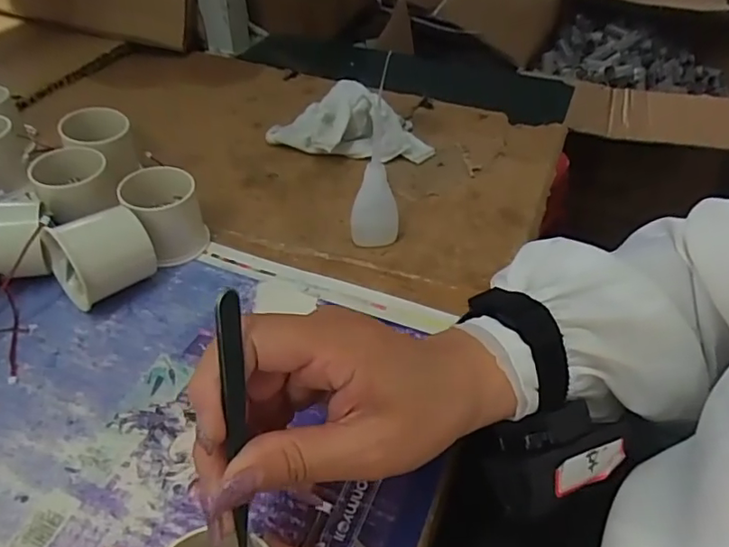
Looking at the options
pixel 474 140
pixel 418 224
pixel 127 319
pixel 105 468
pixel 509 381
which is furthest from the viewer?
pixel 474 140

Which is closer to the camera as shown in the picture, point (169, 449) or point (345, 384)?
point (345, 384)

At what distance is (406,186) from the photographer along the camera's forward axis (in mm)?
476

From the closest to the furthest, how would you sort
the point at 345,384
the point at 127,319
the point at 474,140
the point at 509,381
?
1. the point at 345,384
2. the point at 509,381
3. the point at 127,319
4. the point at 474,140

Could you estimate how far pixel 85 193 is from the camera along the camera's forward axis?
38.3 centimetres

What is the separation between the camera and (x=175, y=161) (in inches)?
19.00

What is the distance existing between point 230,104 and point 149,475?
40.8cm

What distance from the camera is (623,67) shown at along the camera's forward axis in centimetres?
146.5

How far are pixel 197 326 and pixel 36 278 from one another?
0.118 meters

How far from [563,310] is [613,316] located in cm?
2.5

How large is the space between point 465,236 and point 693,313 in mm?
165

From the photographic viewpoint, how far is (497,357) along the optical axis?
0.836ft

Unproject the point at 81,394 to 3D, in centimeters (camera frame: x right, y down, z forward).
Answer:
(-16.1, 6.9, 31.6)

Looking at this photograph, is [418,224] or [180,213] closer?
[180,213]

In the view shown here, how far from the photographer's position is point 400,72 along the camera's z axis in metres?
0.710

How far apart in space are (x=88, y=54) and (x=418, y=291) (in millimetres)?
542

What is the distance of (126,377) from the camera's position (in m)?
0.325

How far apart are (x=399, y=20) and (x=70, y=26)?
0.569 m

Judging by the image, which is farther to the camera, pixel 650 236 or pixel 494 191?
pixel 494 191

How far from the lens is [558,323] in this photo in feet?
0.920

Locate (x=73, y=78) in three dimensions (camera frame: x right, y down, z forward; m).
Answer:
(-0.315, -0.211, 0.600)

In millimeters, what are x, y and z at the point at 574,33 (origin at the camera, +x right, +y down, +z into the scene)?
(657, -751, 1735)

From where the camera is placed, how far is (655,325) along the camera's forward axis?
29.0 centimetres
